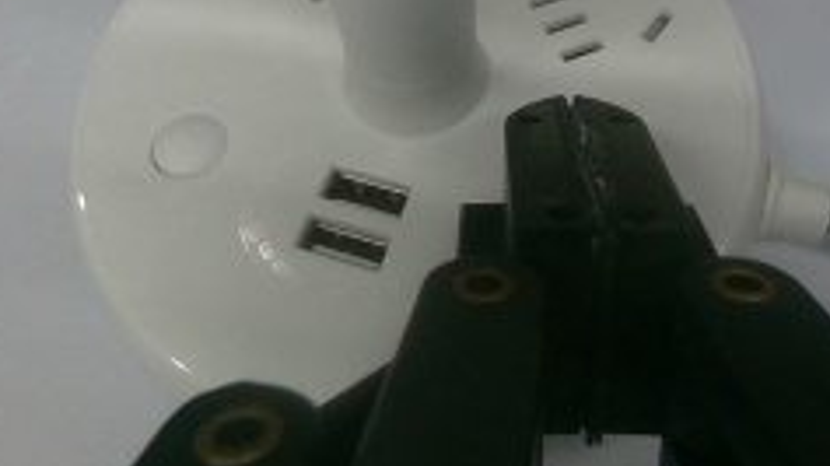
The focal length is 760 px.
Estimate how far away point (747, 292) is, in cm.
7.4
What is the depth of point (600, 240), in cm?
7.8
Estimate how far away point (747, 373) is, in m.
0.063
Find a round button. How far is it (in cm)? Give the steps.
Pixel: (187, 141)
Edge pixels: (161, 172), (213, 120)
Size in pixels = √((213 - 161)² + (172 - 120)²) = 74 px
Physical size ≈ 1.2 cm
Depth = focal length × physical size / size in pixels = 760 × 1.2 / 74 = 12.3 cm
